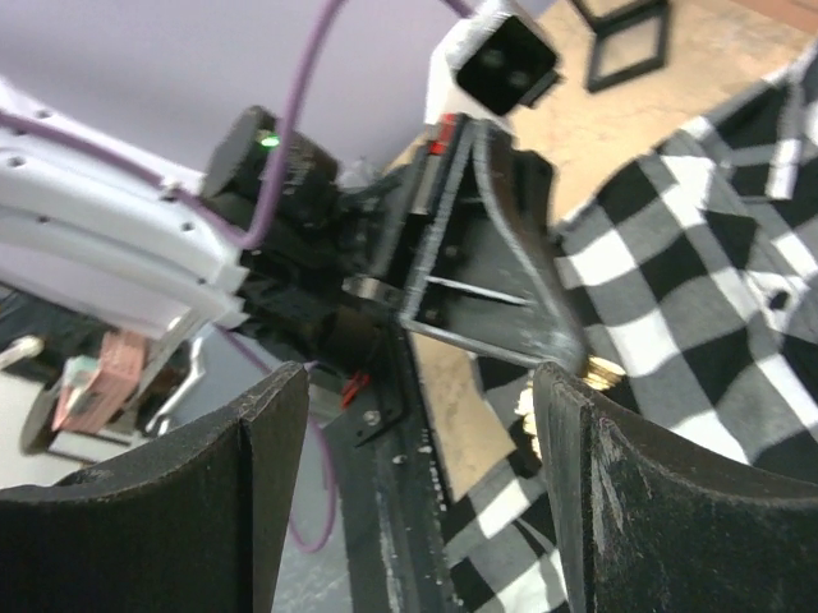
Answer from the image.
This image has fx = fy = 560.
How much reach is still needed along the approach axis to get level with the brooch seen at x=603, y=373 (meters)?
0.026 m
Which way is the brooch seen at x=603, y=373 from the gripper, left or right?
Right
